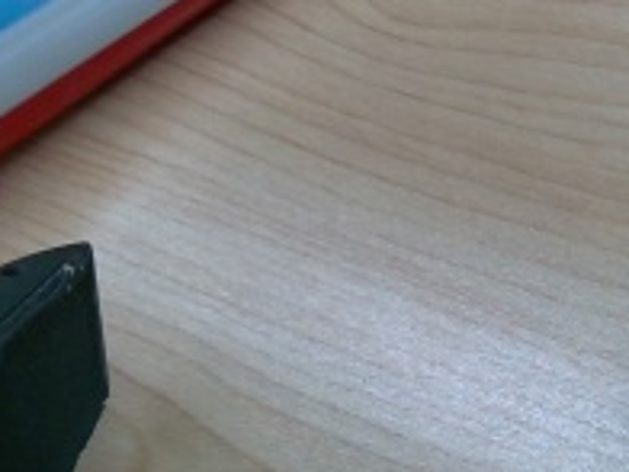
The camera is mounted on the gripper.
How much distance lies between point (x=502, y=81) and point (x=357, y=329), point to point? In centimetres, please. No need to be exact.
Roughly 6 cm
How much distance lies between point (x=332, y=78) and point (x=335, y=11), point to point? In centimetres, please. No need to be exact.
Roughly 2 cm
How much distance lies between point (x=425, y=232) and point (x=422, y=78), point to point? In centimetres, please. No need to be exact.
Roughly 3 cm
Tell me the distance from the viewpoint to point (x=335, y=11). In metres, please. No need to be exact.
Roughly 0.14 m
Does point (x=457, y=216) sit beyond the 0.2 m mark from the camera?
No
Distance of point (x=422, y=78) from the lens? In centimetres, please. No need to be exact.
Roughly 13 cm
